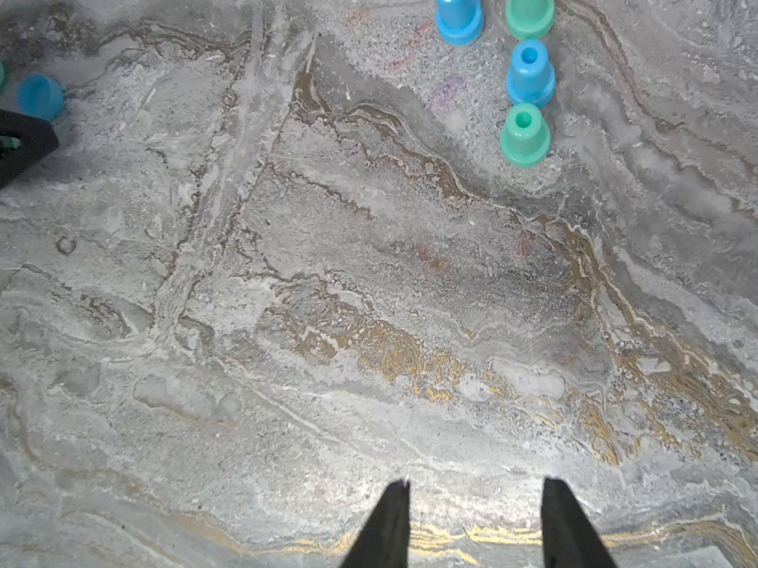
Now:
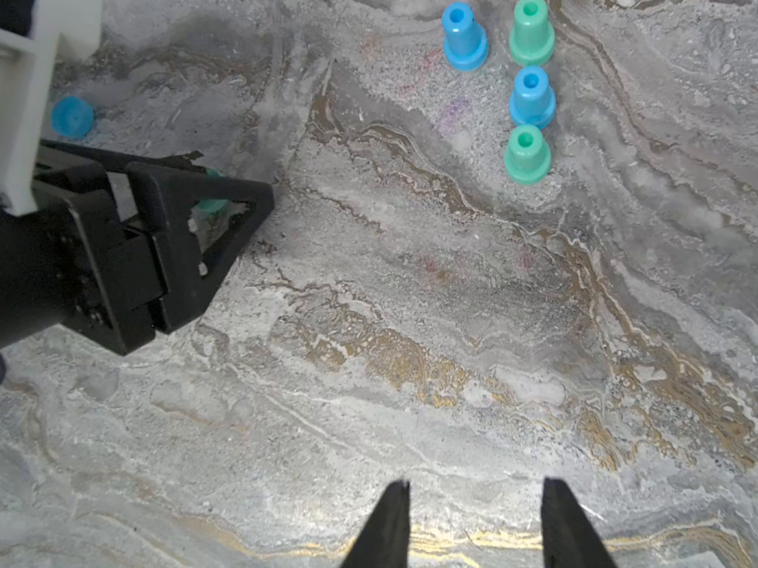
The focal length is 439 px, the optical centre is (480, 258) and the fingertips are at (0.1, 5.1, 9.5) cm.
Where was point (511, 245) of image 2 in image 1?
[509, 232]
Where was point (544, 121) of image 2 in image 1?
[543, 99]
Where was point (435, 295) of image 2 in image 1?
[429, 285]
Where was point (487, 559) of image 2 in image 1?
[484, 555]
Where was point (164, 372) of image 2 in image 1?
[147, 366]
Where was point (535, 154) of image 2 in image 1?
[534, 135]
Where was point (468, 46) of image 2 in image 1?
[462, 18]
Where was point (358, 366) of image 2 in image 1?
[350, 359]
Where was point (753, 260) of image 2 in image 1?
out of view
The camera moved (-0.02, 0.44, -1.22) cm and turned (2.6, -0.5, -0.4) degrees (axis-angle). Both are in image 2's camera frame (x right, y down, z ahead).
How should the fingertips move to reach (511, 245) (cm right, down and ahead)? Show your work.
Same point in image 1: (509, 232)
Lens distortion: small
Without the rotation = (509, 232) rotated by (-2.6, 0.5, 0.4) degrees = (513, 252)
Shift in y = 252 − 245 = 7 px, too small to triangulate
Depth by eye ≈ 24.9 cm
Right of the camera = (x − centre x) × depth ÷ focal length = (511 − 480) × 24.9 ÷ 439 = 1.8 cm
Down from the camera = (y − centre y) × depth ÷ focal length = (245 − 258) × 24.9 ÷ 439 = -0.7 cm
From the fingertips = (right, down, depth) − fingertips = (1.8, -0.7, 24.9) − (0.1, 5.1, 9.5) = (1.7, -5.8, 15.4) cm
Is that point where the fingertips would close? no
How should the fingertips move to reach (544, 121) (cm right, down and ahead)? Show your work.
Same point in image 1: (543, 99)
Lens distortion: small
Without the rotation = (543, 99) rotated by (-2.6, 0.5, 0.4) degrees = (547, 121)
Shift in x = 547 − 544 = 3 px, too small to triangulate
Depth by eye ≈ 24.5 cm
Right of the camera ≈ 3.6 cm
Down from the camera ≈ -7.1 cm
From the fingertips = (right, down, depth) − fingertips = (3.6, -7.1, 24.5) − (0.1, 5.1, 9.5) = (3.5, -12.2, 15.0) cm
Is that point where the fingertips would close? no
